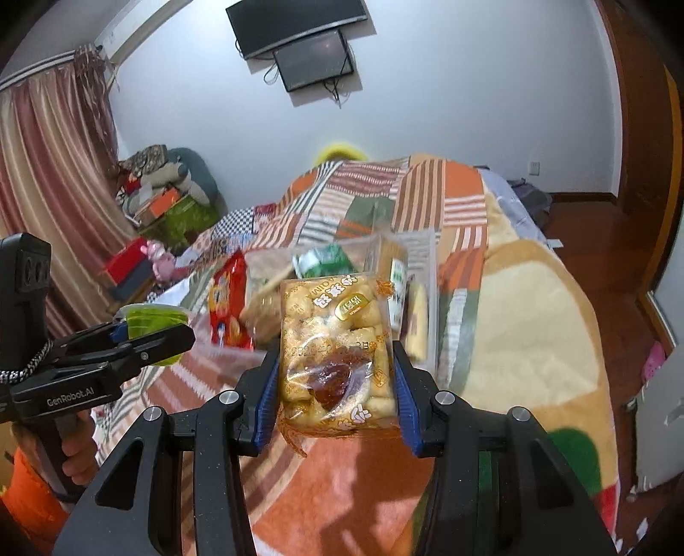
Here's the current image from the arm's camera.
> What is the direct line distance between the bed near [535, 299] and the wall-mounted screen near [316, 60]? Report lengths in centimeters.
148.6cm
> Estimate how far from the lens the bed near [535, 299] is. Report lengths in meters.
0.217m
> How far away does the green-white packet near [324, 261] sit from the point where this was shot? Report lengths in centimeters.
24.3cm
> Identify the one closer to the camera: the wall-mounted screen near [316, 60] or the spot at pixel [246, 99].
the wall-mounted screen near [316, 60]
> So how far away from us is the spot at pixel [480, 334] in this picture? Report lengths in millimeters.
227mm
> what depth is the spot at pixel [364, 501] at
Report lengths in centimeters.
14.8cm
